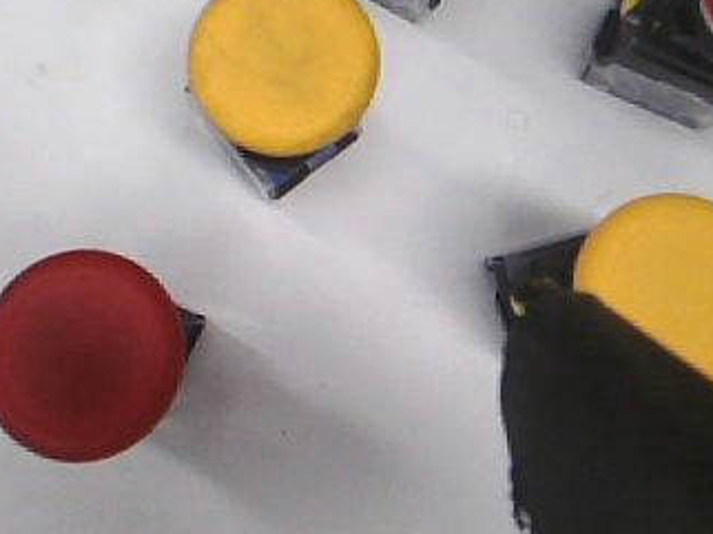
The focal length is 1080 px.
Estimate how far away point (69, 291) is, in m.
0.20
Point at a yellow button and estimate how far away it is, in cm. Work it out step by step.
Pixel: (282, 60)
Endpoints: (189, 63), (379, 63)
Span in the image = 379 - 189 = 190 px
Physical span ~ 3.7 cm
Distance from the camera = focal length * physical span / span in the image = 1080 * 3.7 / 190 = 21.0 cm
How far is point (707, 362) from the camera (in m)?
0.20
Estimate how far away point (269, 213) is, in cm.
28.1
